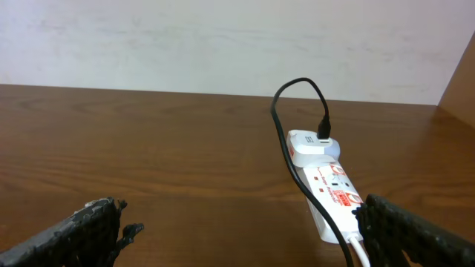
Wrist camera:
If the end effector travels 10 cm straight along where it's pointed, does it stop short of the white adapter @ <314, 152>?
yes
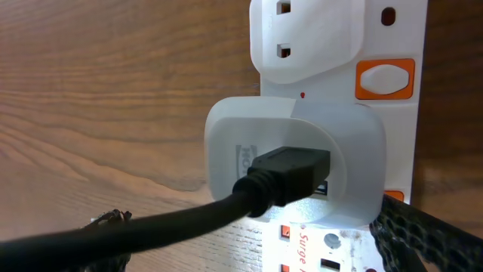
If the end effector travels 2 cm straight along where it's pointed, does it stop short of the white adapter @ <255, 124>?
no
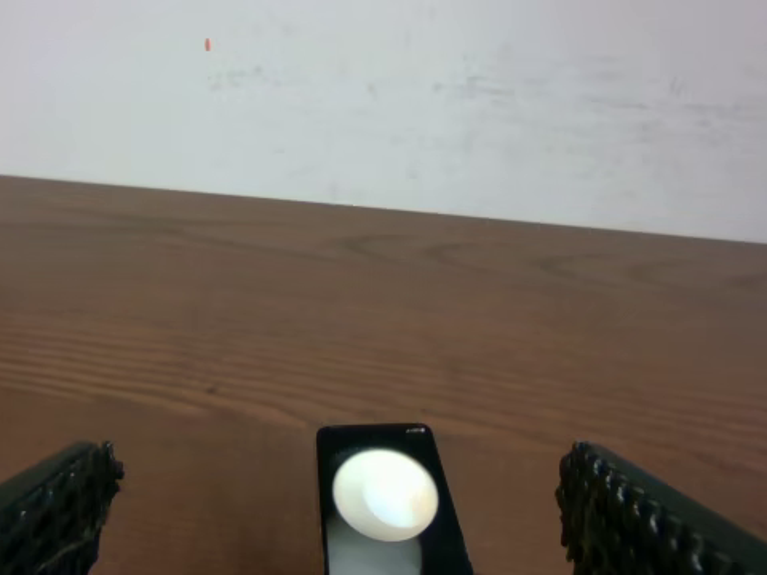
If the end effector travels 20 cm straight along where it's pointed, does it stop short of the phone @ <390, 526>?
no
